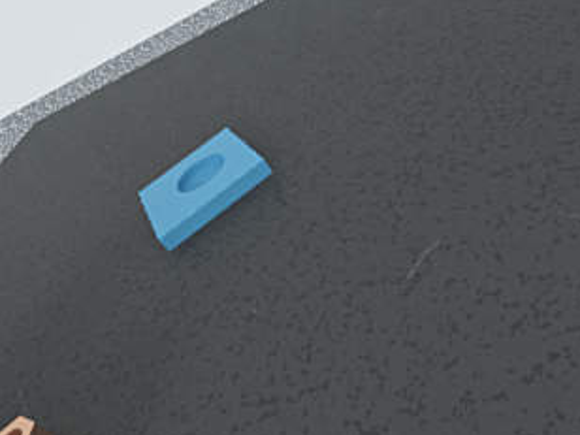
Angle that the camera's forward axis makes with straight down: 57°
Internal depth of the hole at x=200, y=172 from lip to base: 9 millimetres
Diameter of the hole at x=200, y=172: 50 millimetres
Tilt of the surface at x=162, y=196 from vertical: 90°
